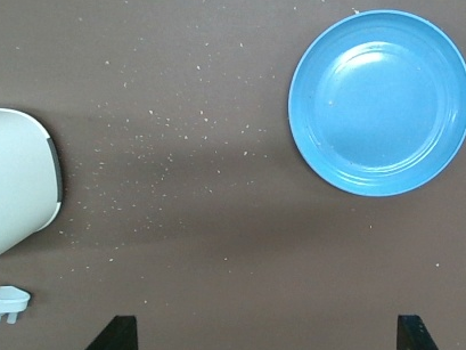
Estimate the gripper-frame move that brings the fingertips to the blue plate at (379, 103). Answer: Right by 10.1 centimeters, then up by 9.5 centimeters, then forward by 33.3 centimeters.
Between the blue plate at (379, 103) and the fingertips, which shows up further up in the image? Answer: The blue plate at (379, 103).
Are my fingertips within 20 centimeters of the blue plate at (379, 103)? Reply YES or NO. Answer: NO.
